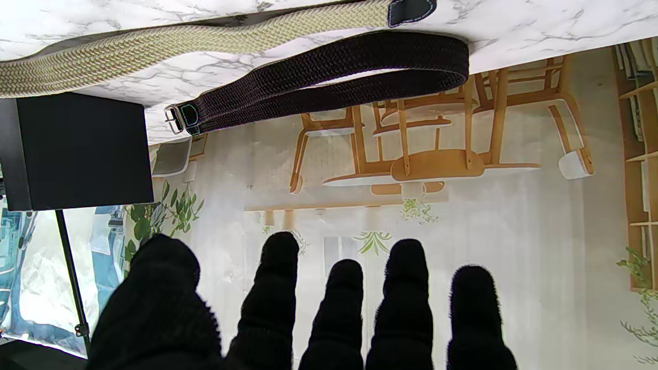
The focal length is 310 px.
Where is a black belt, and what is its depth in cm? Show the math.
Location: (274, 93)
Edges: (194, 99), (467, 51)
Apparent span = √((467 − 194)² + (99 − 51)²) = 277 px
Actual span ≈ 34.7 cm
Depth = focal length × actual span / apparent span = 310 × 34.7 / 277 = 38.8 cm
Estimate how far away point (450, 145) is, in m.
0.63
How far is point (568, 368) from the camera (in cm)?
55.2
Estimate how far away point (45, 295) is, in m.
1.54
